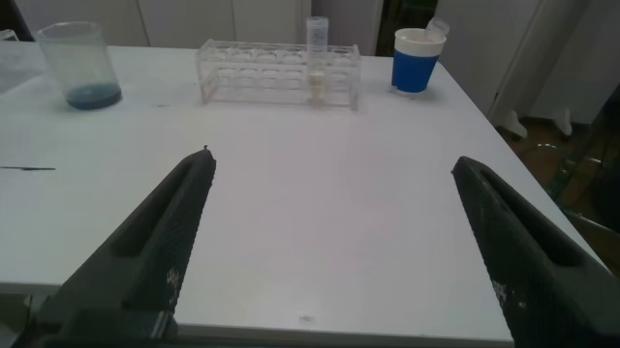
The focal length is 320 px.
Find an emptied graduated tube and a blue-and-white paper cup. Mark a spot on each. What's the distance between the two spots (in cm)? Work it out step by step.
Emptied graduated tube: pixel (317, 23), depth ≈ 42.4 cm
Blue-and-white paper cup: pixel (417, 51), depth ≈ 47.1 cm
Offset across the image ≈ 15.3 cm
Depth offset = 47.1 − 42.4 = 4.7 cm
Distance = √(offset across the image² + depth offset²) = √(15.3² + 4.7²) = 16.0 cm
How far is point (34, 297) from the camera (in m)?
0.253
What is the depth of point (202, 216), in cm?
30.7
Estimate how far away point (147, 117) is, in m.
0.446
